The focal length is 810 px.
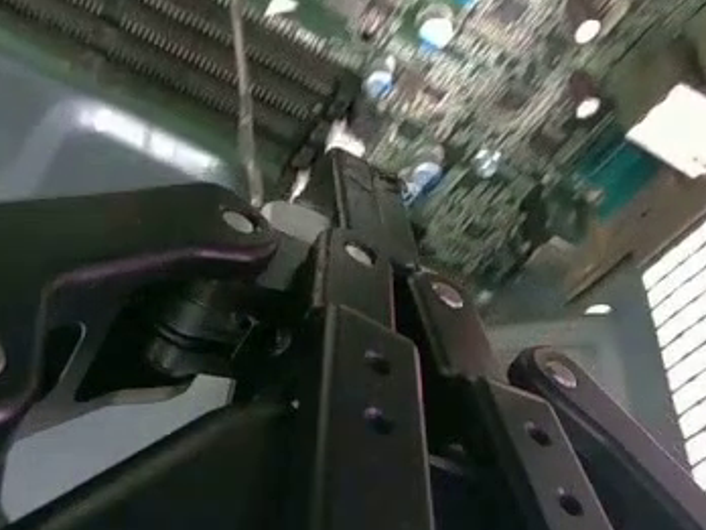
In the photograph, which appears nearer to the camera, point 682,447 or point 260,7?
point 682,447

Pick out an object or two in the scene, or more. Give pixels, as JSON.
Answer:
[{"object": "thin wire lever", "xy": [240, 37]}]

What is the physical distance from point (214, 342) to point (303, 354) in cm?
2.0

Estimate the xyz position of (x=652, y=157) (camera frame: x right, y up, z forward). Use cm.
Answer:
(7.9, 2.9, 21.8)

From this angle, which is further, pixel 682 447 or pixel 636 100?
pixel 636 100

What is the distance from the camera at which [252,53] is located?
21.6 cm

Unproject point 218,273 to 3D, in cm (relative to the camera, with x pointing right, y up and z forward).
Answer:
(-1.8, -0.1, 10.4)

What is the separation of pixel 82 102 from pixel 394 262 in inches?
5.47

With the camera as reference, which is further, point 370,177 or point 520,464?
point 370,177

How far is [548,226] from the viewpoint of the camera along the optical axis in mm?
226

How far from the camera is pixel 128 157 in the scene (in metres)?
0.231

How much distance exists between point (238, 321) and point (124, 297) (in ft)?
0.067

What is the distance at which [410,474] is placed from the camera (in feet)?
0.256

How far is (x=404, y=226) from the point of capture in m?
0.144

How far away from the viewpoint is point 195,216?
0.105m

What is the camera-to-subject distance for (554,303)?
0.236 m

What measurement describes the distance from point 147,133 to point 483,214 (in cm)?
10.6

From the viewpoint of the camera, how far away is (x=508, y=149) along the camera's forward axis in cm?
23.4
